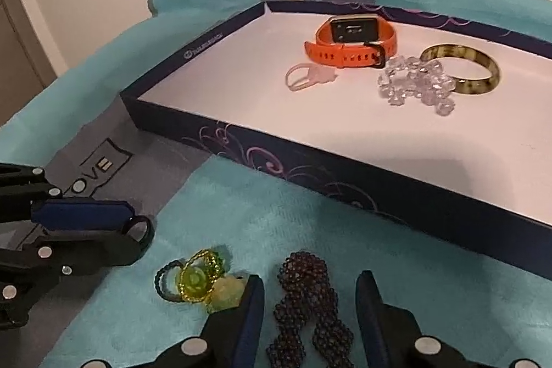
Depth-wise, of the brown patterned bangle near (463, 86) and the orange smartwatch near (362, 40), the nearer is the brown patterned bangle.
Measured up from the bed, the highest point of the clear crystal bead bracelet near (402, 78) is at 1.7 cm.
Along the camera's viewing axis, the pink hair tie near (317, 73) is 23.3 cm out.
